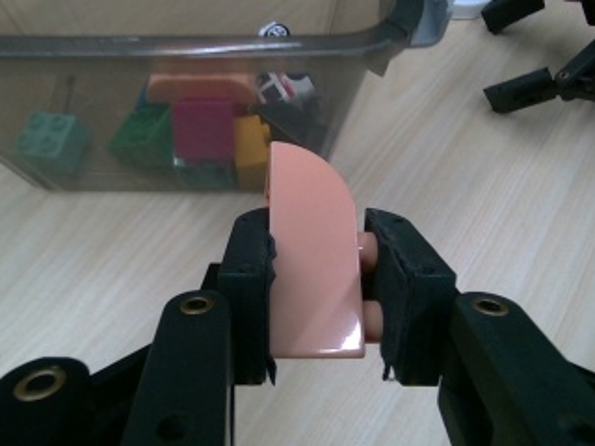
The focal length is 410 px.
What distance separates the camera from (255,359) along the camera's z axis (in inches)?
3.11

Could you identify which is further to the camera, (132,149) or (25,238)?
(25,238)

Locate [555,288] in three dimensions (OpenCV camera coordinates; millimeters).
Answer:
(153, 39, 244)

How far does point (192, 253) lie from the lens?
0.239 meters

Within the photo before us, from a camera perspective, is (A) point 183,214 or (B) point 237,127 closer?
(B) point 237,127

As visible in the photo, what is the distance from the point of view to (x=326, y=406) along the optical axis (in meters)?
0.209

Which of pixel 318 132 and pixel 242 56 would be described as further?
pixel 318 132

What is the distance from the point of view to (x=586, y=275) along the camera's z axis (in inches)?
9.77

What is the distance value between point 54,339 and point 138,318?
0.148 feet

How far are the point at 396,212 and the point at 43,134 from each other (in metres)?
0.201

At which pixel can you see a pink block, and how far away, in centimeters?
(315, 251), 9.5 centimeters

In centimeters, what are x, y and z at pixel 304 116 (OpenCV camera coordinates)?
(0.3, -5.0, 18.7)

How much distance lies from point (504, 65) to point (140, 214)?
296 millimetres

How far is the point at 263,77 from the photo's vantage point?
0.157m

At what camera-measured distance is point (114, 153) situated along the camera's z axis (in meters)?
0.207

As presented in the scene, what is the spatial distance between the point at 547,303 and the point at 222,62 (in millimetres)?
224

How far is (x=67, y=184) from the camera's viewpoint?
0.240m

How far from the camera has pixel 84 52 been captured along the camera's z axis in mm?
133
